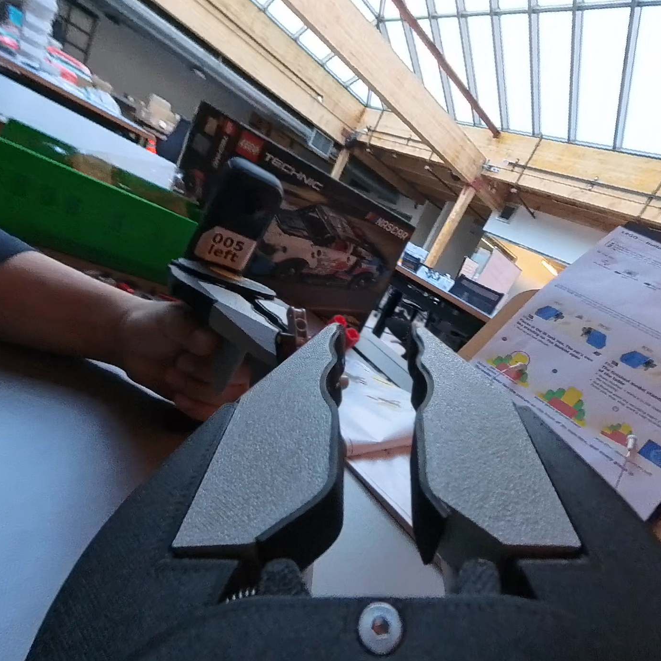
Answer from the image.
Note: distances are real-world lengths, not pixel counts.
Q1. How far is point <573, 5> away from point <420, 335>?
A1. roughly 265.4 in

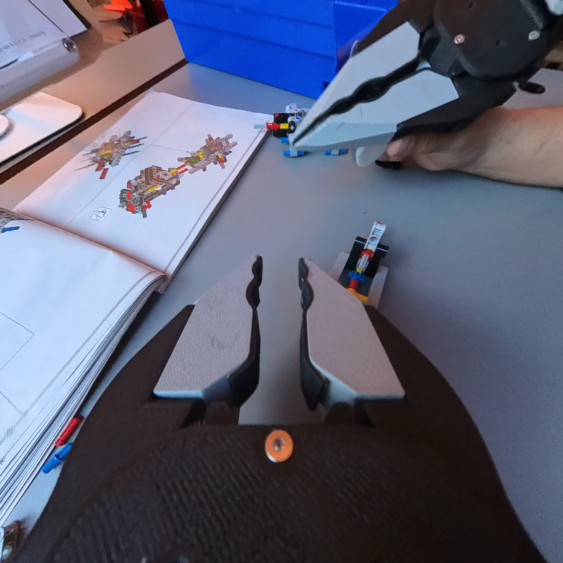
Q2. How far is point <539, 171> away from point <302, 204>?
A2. roughly 8.8 in

